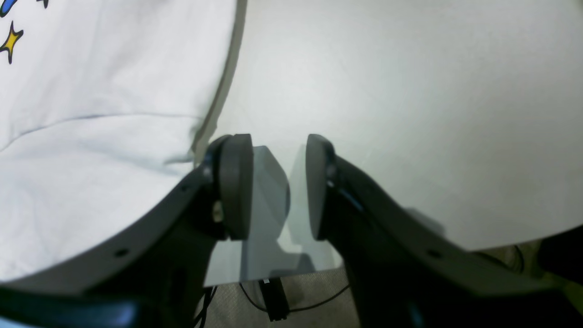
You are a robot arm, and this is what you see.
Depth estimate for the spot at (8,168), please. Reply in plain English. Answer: Somewhere near 15.1 centimetres.
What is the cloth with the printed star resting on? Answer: A pale tabletop
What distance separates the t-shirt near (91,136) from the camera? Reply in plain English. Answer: 13.6 centimetres or so.
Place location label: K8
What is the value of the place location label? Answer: K8
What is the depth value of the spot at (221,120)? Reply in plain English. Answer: The depth is 13.2 centimetres.
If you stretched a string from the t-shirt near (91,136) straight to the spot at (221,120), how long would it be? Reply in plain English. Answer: Estimated: 7.3 centimetres.
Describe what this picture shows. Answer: A two-fingered black gripper is held over a pale table with a white piece of fabric with a yellow star print on the left, and dark cables are visible below the table's edge.
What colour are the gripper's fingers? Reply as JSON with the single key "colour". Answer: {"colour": "black"}
